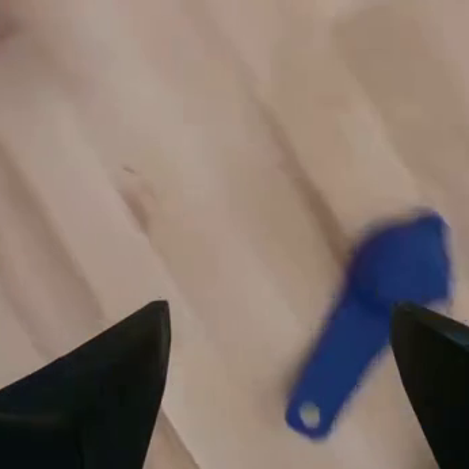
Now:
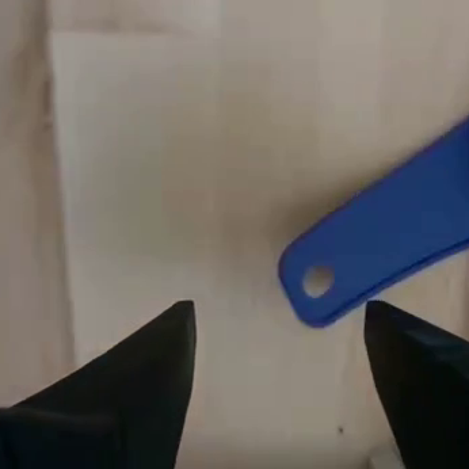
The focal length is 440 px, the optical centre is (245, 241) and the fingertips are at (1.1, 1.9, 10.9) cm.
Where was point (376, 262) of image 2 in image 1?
[338, 386]
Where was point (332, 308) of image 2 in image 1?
[325, 426]
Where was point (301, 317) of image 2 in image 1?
[310, 437]
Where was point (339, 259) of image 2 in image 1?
[319, 393]
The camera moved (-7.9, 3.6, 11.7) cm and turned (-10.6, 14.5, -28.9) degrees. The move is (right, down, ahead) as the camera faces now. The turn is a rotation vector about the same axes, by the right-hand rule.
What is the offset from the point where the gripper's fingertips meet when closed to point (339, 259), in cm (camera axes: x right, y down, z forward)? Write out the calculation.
In image 1: (319, 393)
Lens distortion: small
With the camera's turn undone = (319, 393) rotated by (10.6, -14.5, 28.9) degrees = (151, 299)
Shift in x = 151 - 339 = -188 px
Pixels from centre = 151 - 245 = -94 px
Depth = (focal length × move right - pixels from centre × move ahead) / shift = (440 × (-7.9) - (-94) × 11.7) / (-188) = (-3476 - (-1099.8)) / (-188) = -2376.2 / (-188) = 12.6 cm
Right of the camera = (x - centre x) × depth / focal length = (339 - 245) × 12.6 / 440 = 2.7 cm
Down from the camera = (y - centre y) × depth / focal length = (259 - 241) × 12.6 / 440 = 0.5 cm
Offset = (right, down, depth) - fingertips = (2.7, 0.5, 12.6) - (1.1, 1.9, 10.9) = (1.6, -1.4, 1.7) cm
Between the fingers? no
